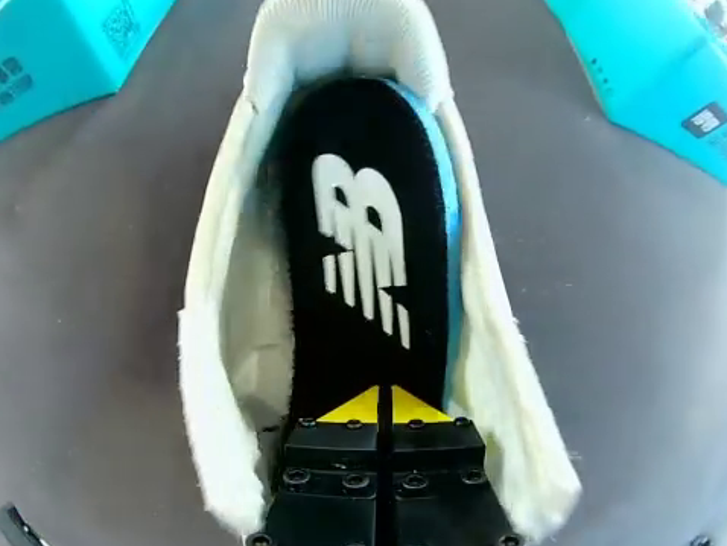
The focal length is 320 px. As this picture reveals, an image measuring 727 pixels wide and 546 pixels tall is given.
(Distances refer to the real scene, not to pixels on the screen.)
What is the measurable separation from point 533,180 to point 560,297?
7.6 cm

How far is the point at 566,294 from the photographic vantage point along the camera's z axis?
16.7 cm

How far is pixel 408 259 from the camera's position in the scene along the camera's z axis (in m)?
0.089

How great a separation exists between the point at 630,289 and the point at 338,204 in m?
0.217

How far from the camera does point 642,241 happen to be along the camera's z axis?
0.182 metres

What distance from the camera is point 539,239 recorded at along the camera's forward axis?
171 mm

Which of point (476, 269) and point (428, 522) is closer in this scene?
point (428, 522)

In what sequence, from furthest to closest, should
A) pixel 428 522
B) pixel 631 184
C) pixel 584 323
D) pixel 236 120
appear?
1. pixel 631 184
2. pixel 584 323
3. pixel 236 120
4. pixel 428 522

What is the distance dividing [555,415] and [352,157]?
0.180 meters

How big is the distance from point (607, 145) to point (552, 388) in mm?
203

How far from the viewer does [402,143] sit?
0.077 m

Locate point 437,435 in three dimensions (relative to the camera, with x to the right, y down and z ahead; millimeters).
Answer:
(19, 43, 76)

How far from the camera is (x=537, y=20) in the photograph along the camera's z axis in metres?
0.221

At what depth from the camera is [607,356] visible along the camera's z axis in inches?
6.39

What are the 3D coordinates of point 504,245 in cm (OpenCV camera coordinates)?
(7.9, -1.5, 16.8)

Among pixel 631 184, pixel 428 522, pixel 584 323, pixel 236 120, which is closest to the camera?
pixel 428 522

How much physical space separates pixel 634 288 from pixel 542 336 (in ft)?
0.332

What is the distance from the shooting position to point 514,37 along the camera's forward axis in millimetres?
208

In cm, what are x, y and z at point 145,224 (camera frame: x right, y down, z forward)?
(-12.7, -2.7, 15.3)

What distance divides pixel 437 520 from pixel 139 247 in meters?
0.186

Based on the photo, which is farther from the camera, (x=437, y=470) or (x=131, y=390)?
(x=131, y=390)

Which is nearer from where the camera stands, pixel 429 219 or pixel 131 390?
pixel 429 219

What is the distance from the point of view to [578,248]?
0.569 ft
